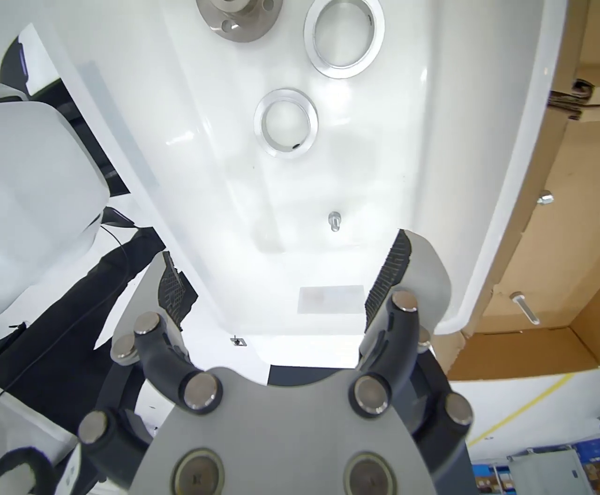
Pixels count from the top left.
Q: Which is farther out, pixel (211, 114) or the small bolt located at (334, 220)?
A: small bolt located at (334, 220)
Q: What depth would a depth sensor at the camera report for pixel (363, 57) (centimeters)?
A: 13.8
Q: distance camera the long bolt located at (524, 306)
Measure in centimeters.
A: 25.1
Q: How far back from the lens is pixel (476, 371) (centimeters)?
A: 27.2
Q: How far away does pixel (522, 396) sit from the point where this was shot (centimeters)?
A: 200.8
Q: From the camera's point of view, which is nearer: pixel (129, 358) or pixel (167, 31)?
A: pixel (129, 358)
